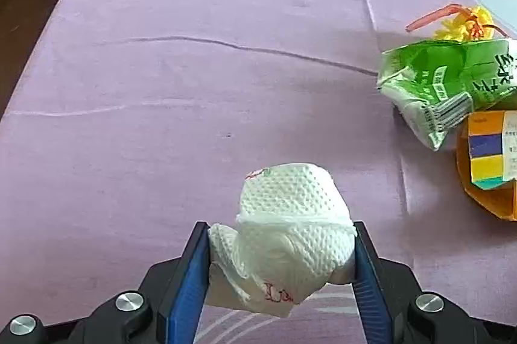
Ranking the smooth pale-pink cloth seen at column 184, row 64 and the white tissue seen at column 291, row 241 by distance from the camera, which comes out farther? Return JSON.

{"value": "smooth pale-pink cloth"}

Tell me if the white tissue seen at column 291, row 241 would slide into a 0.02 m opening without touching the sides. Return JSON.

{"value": false}

